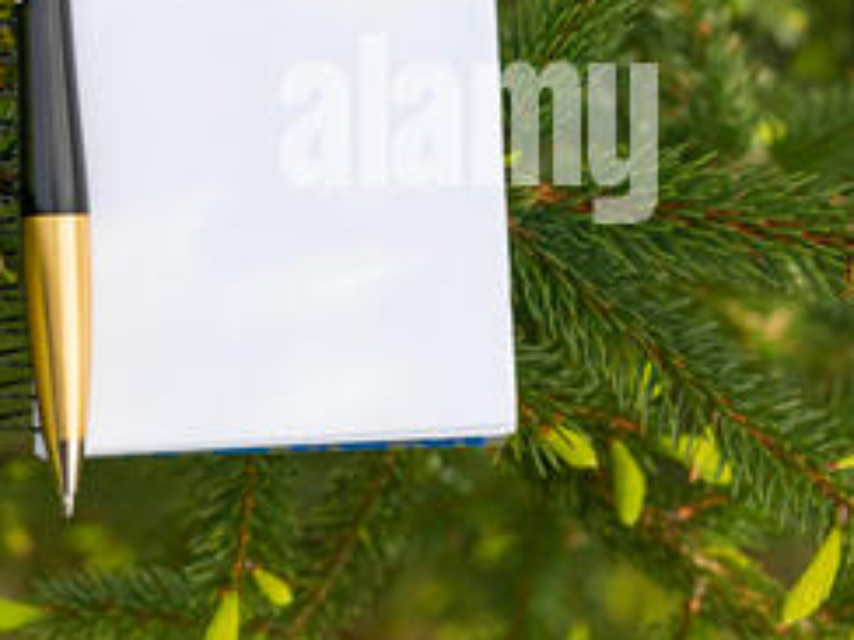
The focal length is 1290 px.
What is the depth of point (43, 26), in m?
0.228
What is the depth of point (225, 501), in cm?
26.7
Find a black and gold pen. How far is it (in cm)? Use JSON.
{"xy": [43, 106], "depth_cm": 22.6}
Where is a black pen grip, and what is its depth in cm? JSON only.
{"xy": [47, 19], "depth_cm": 22.9}
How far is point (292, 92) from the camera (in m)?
0.234
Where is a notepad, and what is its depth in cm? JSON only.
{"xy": [288, 110], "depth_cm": 23.4}
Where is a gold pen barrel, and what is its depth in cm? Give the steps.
Location: (61, 333)
Endpoints: (54, 215), (68, 508)
Size in pixels = √((68 − 54)² + (508 − 215)²) = 293 px
True size ≈ 5.1 cm
Distance = focal length × true size / size in pixels = 1290 × 5.1 / 293 = 22.5 cm
